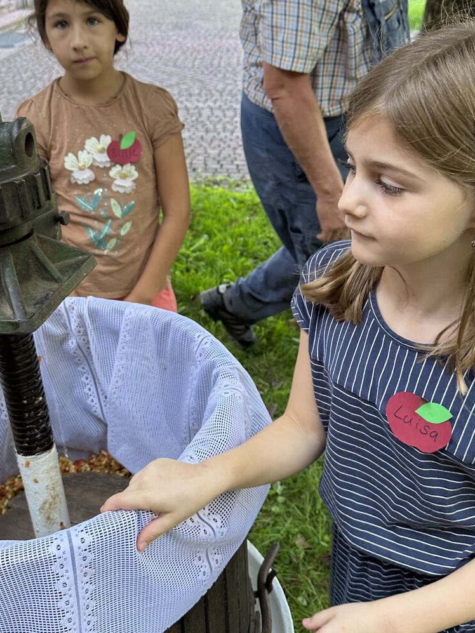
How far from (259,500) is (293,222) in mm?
1729

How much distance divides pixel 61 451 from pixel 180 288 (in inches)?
84.4

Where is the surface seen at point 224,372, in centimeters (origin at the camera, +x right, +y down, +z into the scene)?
(-3, 11, 143)

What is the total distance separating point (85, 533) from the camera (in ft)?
3.40

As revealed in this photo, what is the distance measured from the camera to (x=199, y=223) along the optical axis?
4860 millimetres

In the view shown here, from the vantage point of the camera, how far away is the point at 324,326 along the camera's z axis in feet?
4.61

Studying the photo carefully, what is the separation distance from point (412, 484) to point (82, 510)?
2.49 feet

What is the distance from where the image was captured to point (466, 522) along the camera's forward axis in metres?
1.27

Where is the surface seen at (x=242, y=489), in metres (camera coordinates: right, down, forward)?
(0.01, 0.30, 1.30)

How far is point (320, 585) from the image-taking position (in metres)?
2.44

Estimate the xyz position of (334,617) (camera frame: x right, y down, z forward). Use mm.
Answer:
(154, 480, 1194)

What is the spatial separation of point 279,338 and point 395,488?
2.34 m

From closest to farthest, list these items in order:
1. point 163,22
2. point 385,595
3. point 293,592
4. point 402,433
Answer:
point 402,433
point 385,595
point 293,592
point 163,22

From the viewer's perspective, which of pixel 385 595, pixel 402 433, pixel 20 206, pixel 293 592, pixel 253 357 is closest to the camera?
pixel 20 206

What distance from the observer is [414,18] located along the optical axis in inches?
422

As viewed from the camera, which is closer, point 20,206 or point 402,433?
point 20,206

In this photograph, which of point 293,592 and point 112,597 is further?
point 293,592

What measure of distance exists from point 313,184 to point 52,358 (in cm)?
121

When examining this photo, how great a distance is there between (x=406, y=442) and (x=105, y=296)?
52.6 inches

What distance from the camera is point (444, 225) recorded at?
107cm

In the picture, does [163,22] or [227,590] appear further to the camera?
[163,22]

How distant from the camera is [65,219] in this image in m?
1.24

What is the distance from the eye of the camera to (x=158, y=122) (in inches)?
90.7
